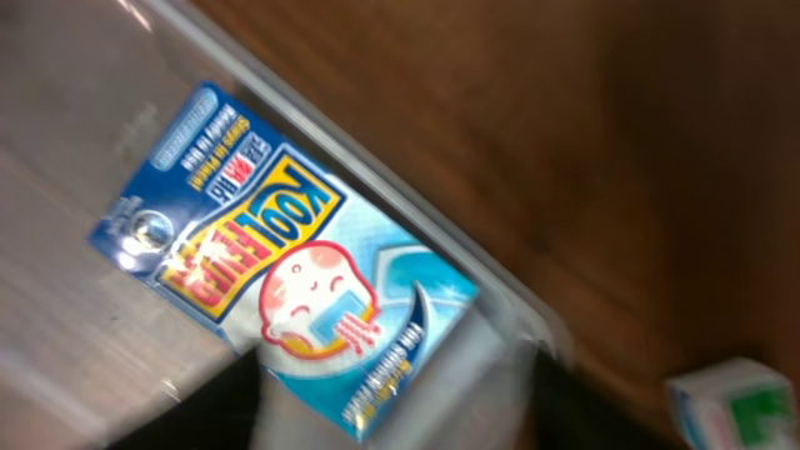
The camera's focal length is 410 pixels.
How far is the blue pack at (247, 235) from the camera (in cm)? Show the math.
Actual size ≈ 17.0 cm
Edges: (148, 161), (422, 366)
Size in the image = √((422 - 148)² + (366 - 161)²) = 342 px
Distance = focal length · actual size / size in the image = 410 · 17.0 / 342 = 20.4 cm
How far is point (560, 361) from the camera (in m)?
0.250
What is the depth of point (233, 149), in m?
0.195
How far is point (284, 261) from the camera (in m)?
0.203
